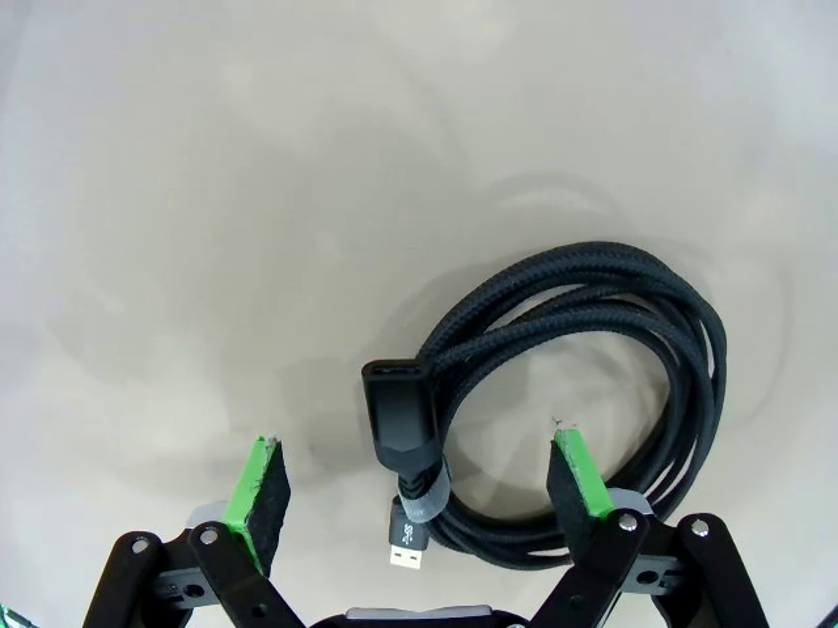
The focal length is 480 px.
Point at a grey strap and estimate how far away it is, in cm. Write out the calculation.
Position in the image: (420, 509)
Edges: (405, 512), (450, 479)
Size in the image = sqrt((450 - 405)**2 + (512 - 479)**2) = 56 px
Actual size ~ 1.7 cm
Distance from the camera = focal length * actual size / size in the image = 480 * 1.7 / 56 = 14.6 cm
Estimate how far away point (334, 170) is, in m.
0.126
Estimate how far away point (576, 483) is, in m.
0.112
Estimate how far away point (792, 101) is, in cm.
12.7
